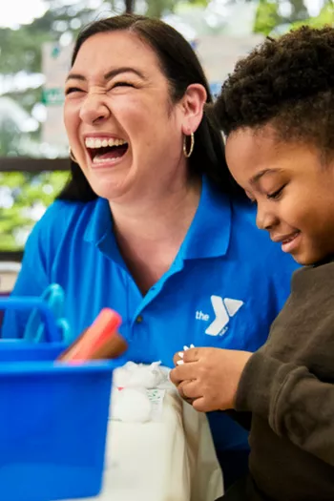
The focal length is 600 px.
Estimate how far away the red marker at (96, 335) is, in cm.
57.3
